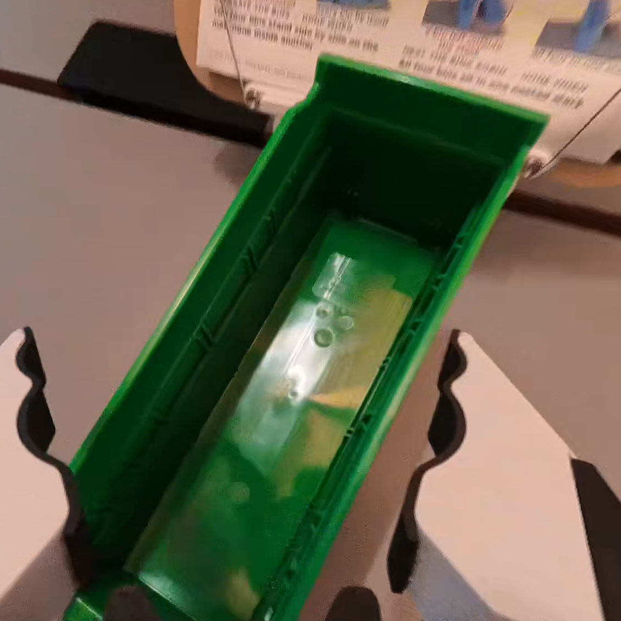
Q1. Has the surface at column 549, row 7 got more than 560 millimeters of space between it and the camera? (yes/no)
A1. No

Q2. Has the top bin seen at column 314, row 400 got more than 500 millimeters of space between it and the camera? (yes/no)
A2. No

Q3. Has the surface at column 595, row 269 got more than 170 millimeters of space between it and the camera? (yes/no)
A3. Yes

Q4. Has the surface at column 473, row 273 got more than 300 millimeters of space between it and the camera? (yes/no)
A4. Yes

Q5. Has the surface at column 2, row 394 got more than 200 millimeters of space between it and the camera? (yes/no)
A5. No

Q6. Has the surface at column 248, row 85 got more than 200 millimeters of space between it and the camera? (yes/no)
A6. Yes

